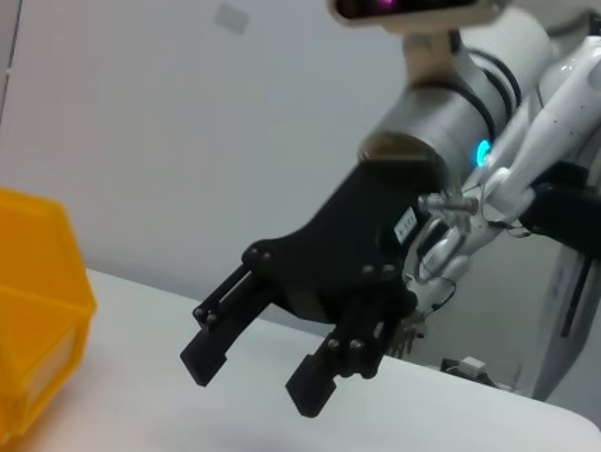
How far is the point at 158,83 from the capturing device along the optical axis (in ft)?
2.634

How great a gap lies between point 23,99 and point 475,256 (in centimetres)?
192.0

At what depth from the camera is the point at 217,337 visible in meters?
0.459

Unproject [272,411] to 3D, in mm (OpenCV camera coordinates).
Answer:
(-20, 130, 601)

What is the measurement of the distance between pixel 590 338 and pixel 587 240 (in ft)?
0.761

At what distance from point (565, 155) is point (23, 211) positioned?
157.5cm

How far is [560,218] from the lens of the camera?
6.395ft

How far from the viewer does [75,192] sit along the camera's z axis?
827mm

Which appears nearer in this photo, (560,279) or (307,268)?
(307,268)

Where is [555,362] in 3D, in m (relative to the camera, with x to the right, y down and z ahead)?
(0.589, 0.317, 2.037)

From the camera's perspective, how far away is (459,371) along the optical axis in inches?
86.07

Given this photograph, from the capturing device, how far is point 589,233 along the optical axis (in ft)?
6.398

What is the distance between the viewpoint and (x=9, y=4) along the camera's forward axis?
776 mm

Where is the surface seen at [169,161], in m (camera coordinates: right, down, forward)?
(-0.126, -0.062, 0.816)

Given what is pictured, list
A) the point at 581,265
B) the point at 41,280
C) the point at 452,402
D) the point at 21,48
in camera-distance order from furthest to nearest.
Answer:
the point at 581,265
the point at 21,48
the point at 452,402
the point at 41,280

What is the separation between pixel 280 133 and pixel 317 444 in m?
0.330

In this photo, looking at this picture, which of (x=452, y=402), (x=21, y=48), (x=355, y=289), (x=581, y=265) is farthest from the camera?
(x=581, y=265)

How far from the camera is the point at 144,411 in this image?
550mm

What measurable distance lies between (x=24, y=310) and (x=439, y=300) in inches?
61.23

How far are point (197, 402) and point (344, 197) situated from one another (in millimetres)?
203

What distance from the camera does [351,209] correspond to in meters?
0.461

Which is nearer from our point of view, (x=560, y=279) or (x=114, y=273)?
(x=114, y=273)

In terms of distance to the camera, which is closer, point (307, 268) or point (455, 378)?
point (307, 268)
